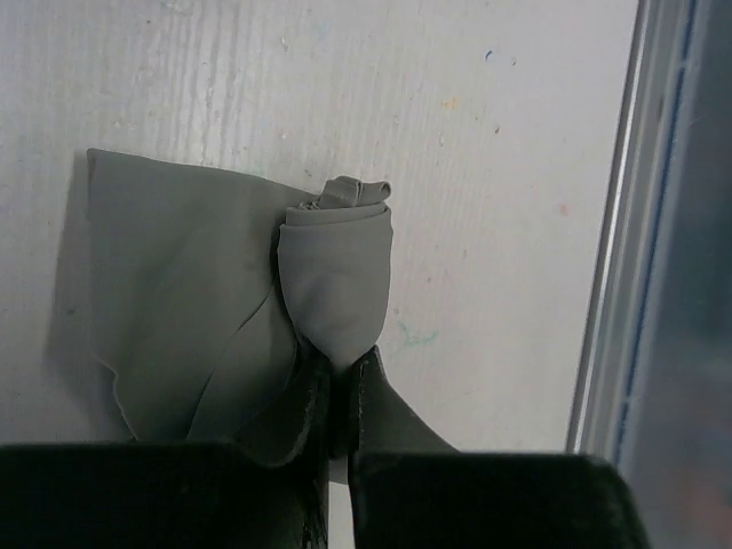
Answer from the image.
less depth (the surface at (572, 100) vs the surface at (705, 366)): The surface at (572, 100).
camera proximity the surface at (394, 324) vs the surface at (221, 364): The surface at (221, 364).
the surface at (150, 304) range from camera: 111 millimetres.
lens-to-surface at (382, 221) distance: 130 millimetres.
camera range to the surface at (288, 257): 123 millimetres.
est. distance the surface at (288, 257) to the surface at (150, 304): 37 millimetres.
